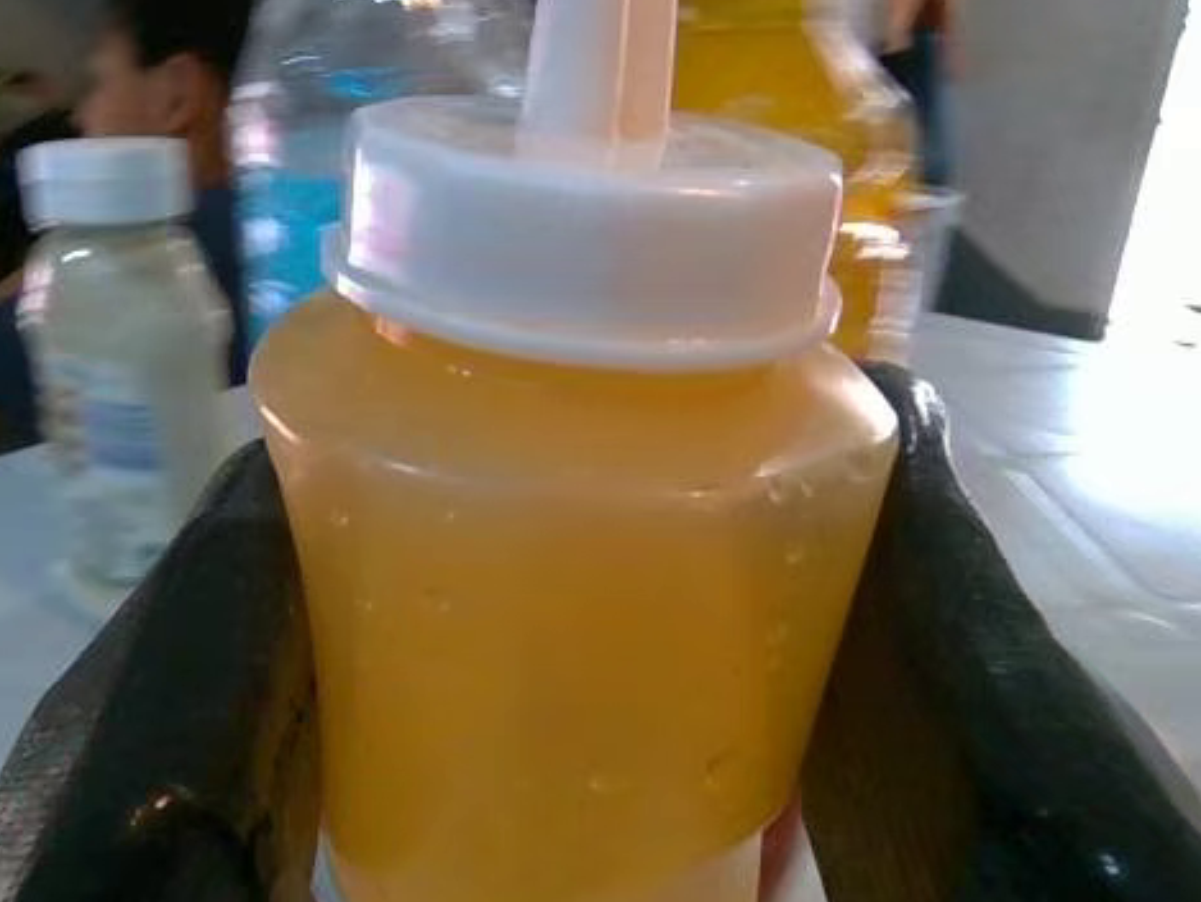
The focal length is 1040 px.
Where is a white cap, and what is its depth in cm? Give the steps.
Location: (111, 180)
Endpoints: (21, 184), (190, 180)
Size in the image = √((190 − 21)² + (184 − 180)²) = 169 px
True size ≈ 4.6 cm
Depth = focal length × true size ÷ size in the image = 1040 × 4.6 ÷ 169 = 28.3 cm
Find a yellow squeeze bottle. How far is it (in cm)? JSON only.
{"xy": [772, 57], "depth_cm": 14.0}
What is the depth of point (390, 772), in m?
0.073
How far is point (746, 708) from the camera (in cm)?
7.0
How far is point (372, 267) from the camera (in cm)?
6.8
